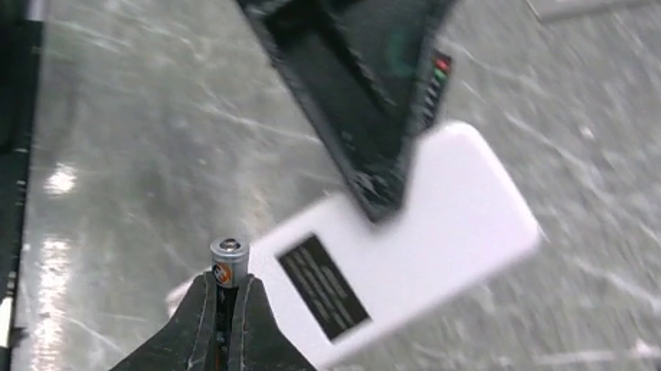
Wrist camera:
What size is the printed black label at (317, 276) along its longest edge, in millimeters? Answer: About 35 mm, I think.
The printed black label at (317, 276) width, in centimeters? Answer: That'd be about 1.6 cm.
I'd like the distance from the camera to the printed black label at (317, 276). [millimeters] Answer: Approximately 202 mm.
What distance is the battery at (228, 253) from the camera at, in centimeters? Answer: Depth: 14.2 cm.
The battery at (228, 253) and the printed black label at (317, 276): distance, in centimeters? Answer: 6.8 cm or so.
